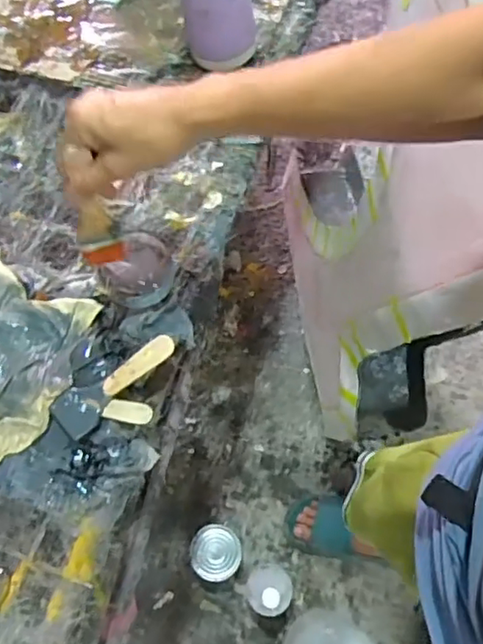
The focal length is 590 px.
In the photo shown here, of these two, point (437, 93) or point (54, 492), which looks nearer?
point (437, 93)

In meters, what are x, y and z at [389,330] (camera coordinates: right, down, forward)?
(0.214, 0.011, 0.848)

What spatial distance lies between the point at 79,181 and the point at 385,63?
234mm

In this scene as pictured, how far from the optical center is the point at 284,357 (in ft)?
4.38

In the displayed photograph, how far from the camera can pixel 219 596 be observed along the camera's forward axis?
119.7cm

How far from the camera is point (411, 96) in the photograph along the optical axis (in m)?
0.36

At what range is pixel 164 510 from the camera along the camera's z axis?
4.069ft

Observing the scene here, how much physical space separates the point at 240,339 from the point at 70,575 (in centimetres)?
84.5

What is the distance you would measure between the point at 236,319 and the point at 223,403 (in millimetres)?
195

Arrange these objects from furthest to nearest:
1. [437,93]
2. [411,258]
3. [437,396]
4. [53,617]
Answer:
1. [437,396]
2. [411,258]
3. [53,617]
4. [437,93]

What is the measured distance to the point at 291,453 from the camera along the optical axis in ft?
4.18

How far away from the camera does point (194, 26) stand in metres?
0.65

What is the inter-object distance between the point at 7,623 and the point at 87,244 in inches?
13.21

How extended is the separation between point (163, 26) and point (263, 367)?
2.569ft

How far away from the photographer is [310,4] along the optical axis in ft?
2.46

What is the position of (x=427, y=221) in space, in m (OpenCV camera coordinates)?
(0.221, -0.119, 0.692)

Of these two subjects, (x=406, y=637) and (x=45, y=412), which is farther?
(x=406, y=637)

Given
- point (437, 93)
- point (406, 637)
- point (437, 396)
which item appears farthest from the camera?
point (437, 396)

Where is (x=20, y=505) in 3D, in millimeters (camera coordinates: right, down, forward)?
(-204, 169, 553)

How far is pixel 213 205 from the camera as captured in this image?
657 mm

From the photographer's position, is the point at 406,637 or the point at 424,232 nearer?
the point at 424,232

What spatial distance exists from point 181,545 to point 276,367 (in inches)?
16.60

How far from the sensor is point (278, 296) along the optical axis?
54.31 inches
